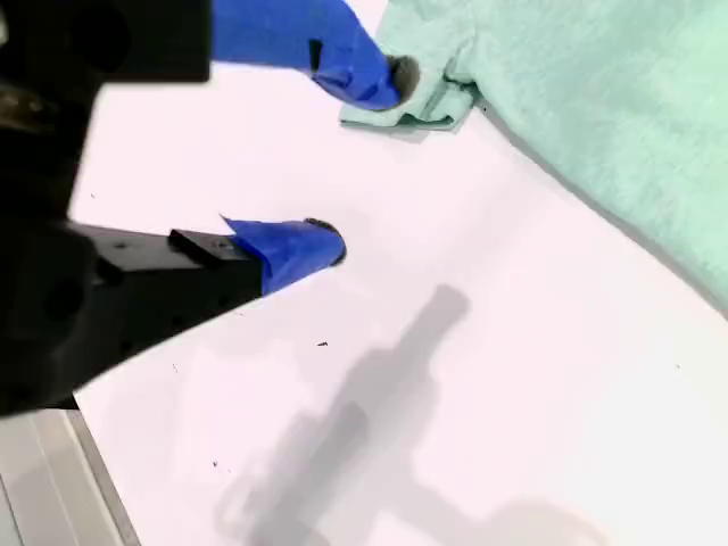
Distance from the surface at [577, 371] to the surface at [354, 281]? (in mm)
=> 97 millimetres
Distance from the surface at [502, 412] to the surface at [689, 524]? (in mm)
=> 56 millimetres
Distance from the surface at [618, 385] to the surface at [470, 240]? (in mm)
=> 72 millimetres
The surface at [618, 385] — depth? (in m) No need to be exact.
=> 0.15 metres
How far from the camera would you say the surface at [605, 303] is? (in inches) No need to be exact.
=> 6 inches
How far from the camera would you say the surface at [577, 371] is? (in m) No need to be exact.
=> 0.16 metres
